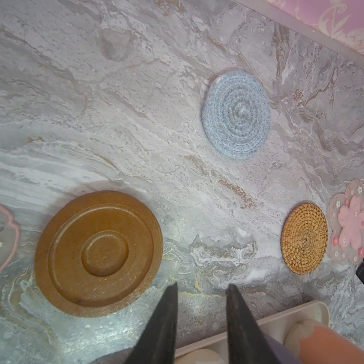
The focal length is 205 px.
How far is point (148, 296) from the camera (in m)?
0.22
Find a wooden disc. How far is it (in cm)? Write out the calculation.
Position in the image: (98, 252)
Edge pixels: (57, 213), (140, 295)
Apparent size = √((140 - 57)² + (295 - 213)²) = 117 px
Real size ≈ 10.8 cm
Distance from the camera = focal length × real size / apparent size = 205 × 10.8 / 117 = 18.9 cm
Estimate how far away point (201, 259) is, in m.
0.25
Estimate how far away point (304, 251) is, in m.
0.33
